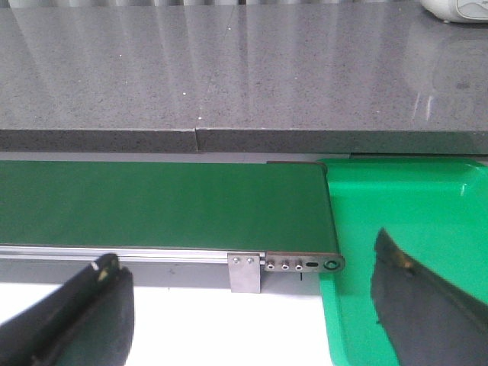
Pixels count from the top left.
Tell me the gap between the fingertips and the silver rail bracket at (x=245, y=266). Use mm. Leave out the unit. 287
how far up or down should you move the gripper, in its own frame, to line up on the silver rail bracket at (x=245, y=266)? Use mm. down 159
